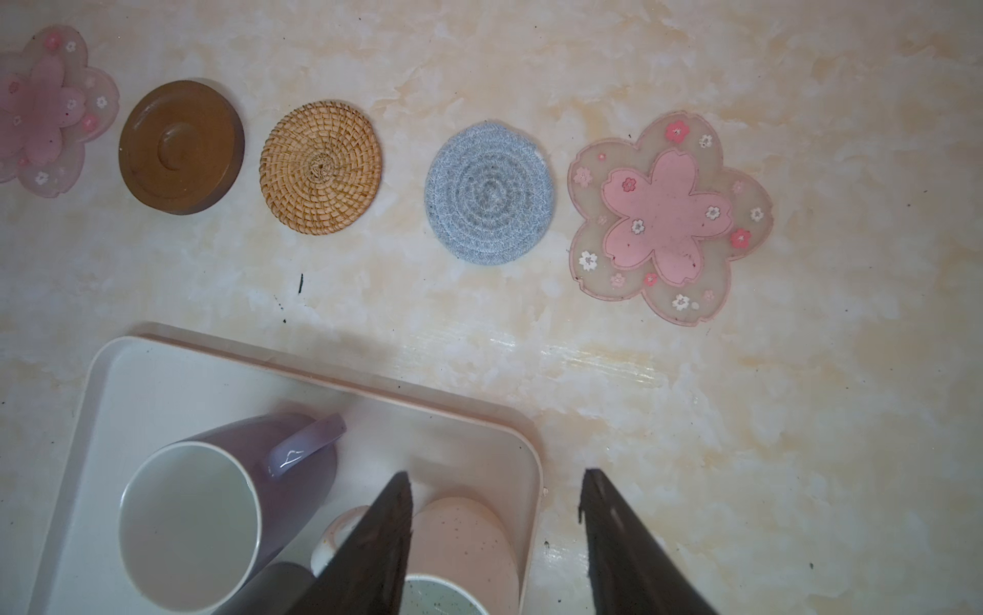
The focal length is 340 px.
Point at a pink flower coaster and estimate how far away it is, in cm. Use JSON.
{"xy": [677, 214], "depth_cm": 26.7}
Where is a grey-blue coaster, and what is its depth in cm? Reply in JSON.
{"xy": [489, 182], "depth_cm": 27.9}
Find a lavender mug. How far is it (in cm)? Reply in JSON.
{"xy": [223, 496], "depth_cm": 24.9}
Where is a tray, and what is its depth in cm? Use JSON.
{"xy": [162, 389], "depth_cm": 28.9}
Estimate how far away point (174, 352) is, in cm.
29.1
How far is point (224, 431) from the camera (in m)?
0.21
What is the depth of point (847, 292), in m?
0.25
